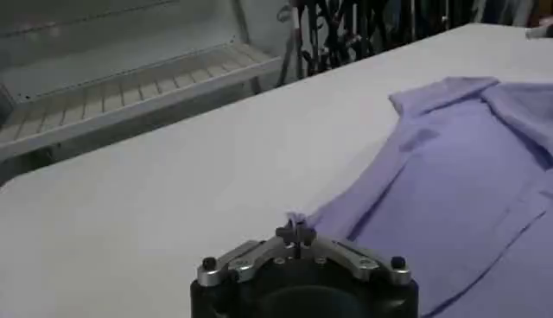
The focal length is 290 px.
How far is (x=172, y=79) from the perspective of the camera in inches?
39.64

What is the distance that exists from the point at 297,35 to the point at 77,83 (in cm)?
84.9

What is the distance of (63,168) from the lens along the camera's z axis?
0.499 m

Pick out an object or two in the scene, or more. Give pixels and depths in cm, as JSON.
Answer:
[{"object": "desk", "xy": [155, 198], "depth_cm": 39.6}, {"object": "T-shirt", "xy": [449, 164], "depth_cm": 35.8}]

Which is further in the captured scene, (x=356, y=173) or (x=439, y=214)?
(x=356, y=173)

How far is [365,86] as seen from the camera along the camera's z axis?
0.585m

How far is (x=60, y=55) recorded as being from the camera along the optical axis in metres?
1.013

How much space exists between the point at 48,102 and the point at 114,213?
0.888 metres

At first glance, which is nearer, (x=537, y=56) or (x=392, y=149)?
(x=392, y=149)

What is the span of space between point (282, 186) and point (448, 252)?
0.199 m

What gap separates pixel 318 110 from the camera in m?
0.533

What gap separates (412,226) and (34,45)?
127.3cm

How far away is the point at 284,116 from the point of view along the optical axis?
0.533m

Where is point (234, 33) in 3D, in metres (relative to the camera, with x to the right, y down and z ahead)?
(-0.188, -0.567, 1.245)

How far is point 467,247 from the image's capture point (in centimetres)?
26.3

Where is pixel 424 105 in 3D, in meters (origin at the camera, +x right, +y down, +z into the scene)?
(0.247, -0.095, 0.476)

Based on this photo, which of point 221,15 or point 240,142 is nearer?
point 240,142

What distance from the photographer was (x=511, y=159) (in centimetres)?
35.2
